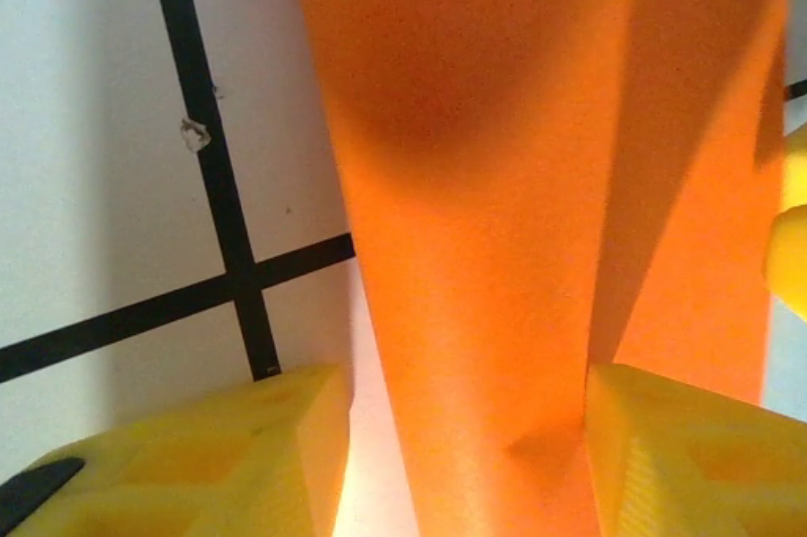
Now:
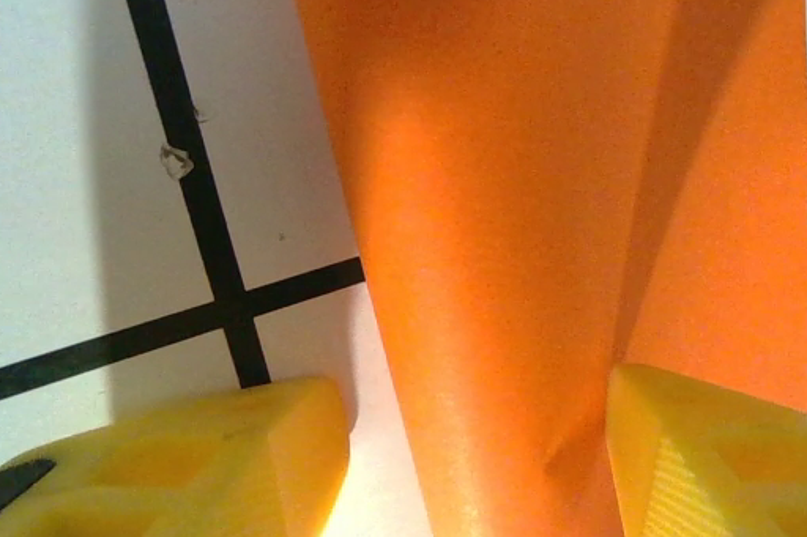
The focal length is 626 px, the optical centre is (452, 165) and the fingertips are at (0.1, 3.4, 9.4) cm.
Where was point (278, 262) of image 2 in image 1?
[286, 234]
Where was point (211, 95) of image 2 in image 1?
[230, 76]
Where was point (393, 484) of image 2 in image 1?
[388, 461]
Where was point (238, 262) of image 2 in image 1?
[249, 235]
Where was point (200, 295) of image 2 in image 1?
[211, 269]
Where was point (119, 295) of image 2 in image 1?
[132, 270]
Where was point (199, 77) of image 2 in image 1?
[219, 59]
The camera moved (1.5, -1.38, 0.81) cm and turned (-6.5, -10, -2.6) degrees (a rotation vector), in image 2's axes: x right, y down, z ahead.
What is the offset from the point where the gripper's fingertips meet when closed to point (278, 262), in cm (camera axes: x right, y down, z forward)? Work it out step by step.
In image 1: (286, 234)
Lens distortion: small
Corrected for the turn = (286, 234) rotated by (6.5, 10, 2.6) degrees = (398, 157)
Shift in x = 398 - 278 = 120 px
Pixels from centre = 398 - 452 = -54 px
Depth = (focal length · move right - pixels from centre · move ahead) / shift = (626 · 1.5 - (-54) · 0.81) / 120 = (939 - (-43.74)) / 120 = 982.74 / 120 = 8.2 cm
Right of the camera = (x - centre x) · depth / focal length = (278 - 452) · 8.2 / 626 = -2.3 cm
Down from the camera = (y - centre y) · depth / focal length = (262 - 165) · 8.2 / 626 = 1.3 cm
Offset = (right, down, depth) - fingertips = (-2.3, 1.3, 8.2) - (0.1, 3.4, 9.4) = (-2.4, -2.1, -1.2) cm
Would closing now pinch that exact spot? no
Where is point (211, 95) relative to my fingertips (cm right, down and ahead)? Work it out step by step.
In image 1: (230, 76)
Lens distortion: small
Corrected for the turn = (230, 76) rotated by (6.5, 10, 2.6) degrees = (349, 0)
Shift in x = 349 - 211 = 138 px
Pixels from centre = 349 - 452 = -103 px
Depth = (focal length · move right - pixels from centre · move ahead) / shift = (626 · 1.5 - (-103) · 0.81) / 138 = (939 - (-83.43)) / 138 = 1022.43 / 138 = 7.4 cm
Right of the camera = (x - centre x) · depth / focal length = (211 - 452) · 7.4 / 626 = -2.8 cm
Down from the camera = (y - centre y) · depth / focal length = (95 - 165) · 7.4 / 626 = -0.8 cm
Offset = (right, down, depth) - fingertips = (-2.8, -0.8, 7.4) - (0.1, 3.4, 9.4) = (-2.9, -4.2, -2.0) cm
Would closing now pinch that exact spot? no
